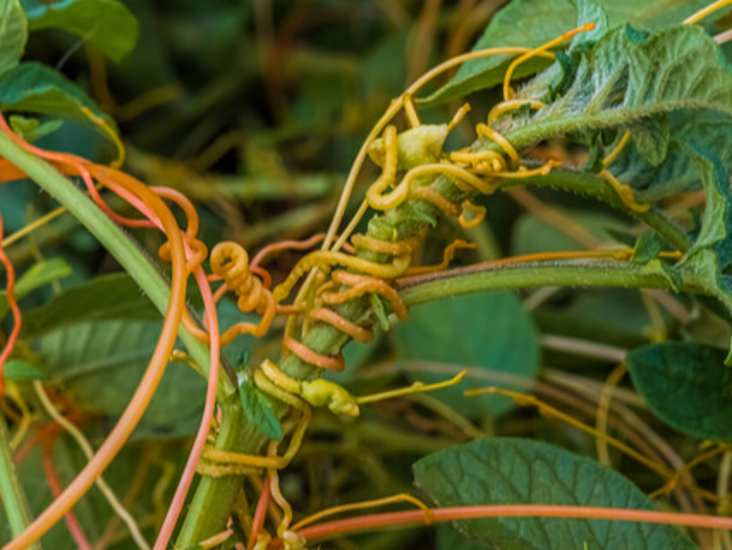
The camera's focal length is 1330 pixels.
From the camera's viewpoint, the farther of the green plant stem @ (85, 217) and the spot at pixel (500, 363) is the spot at pixel (500, 363).
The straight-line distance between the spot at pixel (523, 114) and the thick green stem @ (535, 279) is 32mm.
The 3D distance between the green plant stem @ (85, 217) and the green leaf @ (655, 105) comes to 112mm.
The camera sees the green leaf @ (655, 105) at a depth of 236mm.
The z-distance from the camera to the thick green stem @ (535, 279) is 251mm.
